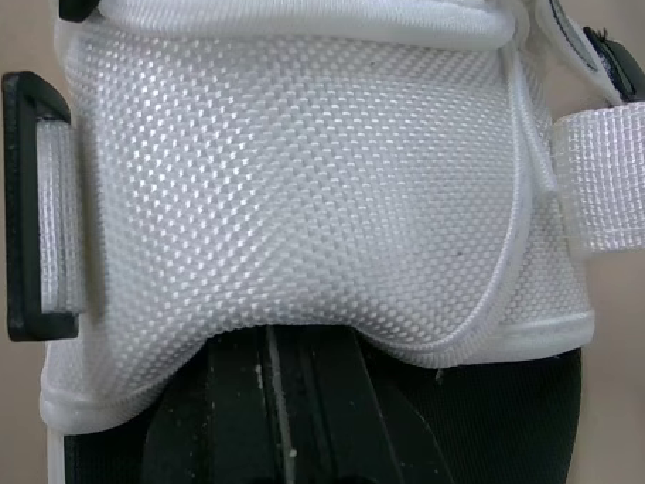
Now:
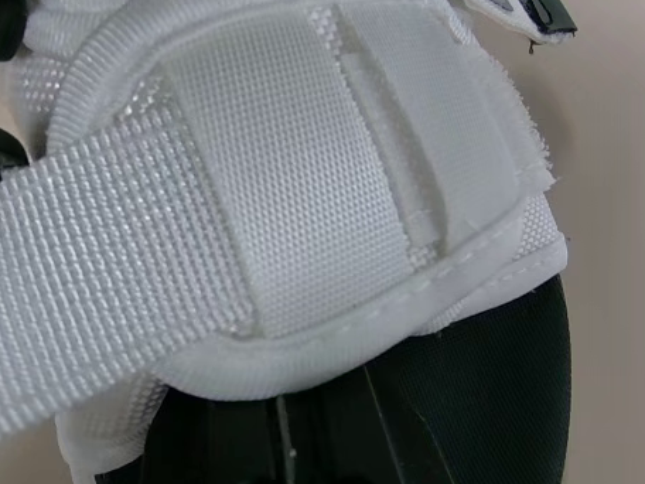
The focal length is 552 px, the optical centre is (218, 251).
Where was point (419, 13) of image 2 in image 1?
moved
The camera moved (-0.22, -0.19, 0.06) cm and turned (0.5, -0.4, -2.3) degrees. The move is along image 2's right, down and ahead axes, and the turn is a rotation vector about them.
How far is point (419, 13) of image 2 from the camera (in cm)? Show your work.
In image 1: it moved, so can't triangulate
Depth ≈ 7.6 cm
